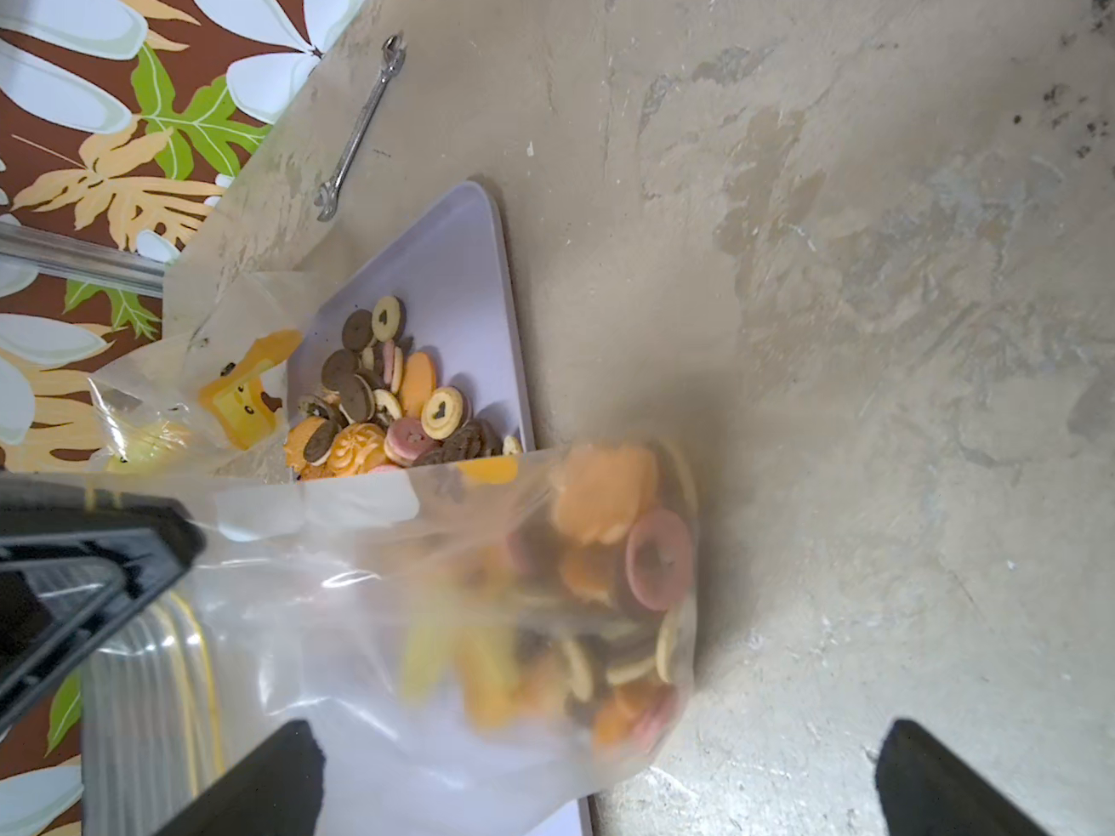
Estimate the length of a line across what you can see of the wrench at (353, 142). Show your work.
Real size ≈ 15.1 cm
Edge pixels: (319, 219), (400, 37)
Apparent size = √((400 − 319)² + (219 − 37)²) = 199 px
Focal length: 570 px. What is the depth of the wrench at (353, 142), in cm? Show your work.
Distance from the camera = focal length × real size / apparent size = 570 × 15.1 / 199 = 43.3 cm
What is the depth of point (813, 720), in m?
0.215
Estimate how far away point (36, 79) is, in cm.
54.0
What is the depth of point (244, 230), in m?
0.613
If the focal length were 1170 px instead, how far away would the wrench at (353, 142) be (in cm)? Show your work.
Distance from the camera = focal length × real size / apparent size = 1170 × 15.1 / 199 = 88.8 cm
